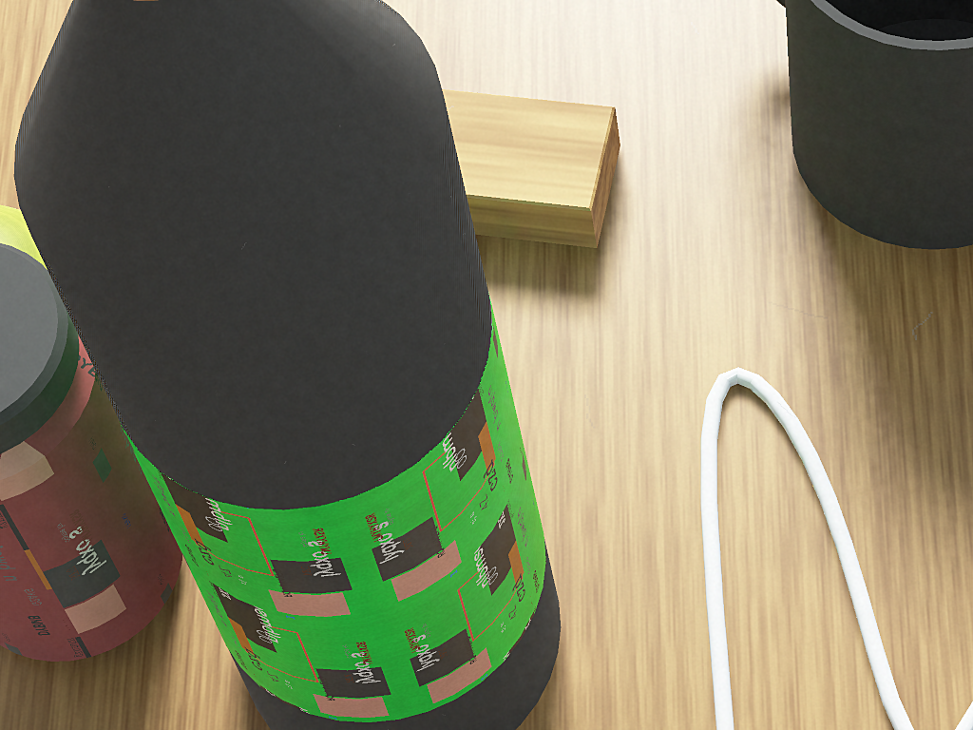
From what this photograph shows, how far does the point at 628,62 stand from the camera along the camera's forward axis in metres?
0.842

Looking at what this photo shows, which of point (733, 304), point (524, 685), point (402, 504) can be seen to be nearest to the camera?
point (402, 504)

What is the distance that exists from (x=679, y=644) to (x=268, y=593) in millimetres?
146

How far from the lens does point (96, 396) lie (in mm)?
683

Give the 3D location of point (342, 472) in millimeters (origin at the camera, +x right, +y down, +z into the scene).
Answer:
(-31, 23, 589)

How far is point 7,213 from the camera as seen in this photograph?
77.5 centimetres

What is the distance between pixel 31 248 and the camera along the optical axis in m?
0.766

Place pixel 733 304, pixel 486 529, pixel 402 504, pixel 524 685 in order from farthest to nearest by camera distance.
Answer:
pixel 733 304 > pixel 524 685 > pixel 486 529 > pixel 402 504

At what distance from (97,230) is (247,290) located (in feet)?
0.102

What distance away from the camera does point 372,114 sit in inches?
20.89

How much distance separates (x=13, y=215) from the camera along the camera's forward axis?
30.53 inches

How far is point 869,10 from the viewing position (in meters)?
0.823

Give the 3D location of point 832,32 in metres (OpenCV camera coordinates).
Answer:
(0.091, -0.087, 0.729)

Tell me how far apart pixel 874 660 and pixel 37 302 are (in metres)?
0.237

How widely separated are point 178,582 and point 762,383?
0.564 ft

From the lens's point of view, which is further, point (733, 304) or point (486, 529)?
point (733, 304)

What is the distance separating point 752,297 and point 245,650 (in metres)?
0.196

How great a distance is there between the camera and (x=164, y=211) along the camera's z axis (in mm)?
521

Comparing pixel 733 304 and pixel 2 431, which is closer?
pixel 2 431

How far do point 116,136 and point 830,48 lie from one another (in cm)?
27.5

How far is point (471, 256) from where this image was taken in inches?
23.07

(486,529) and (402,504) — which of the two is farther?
(486,529)

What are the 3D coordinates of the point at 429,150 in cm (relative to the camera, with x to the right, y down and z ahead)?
(-1.1, -4.2, 54.4)
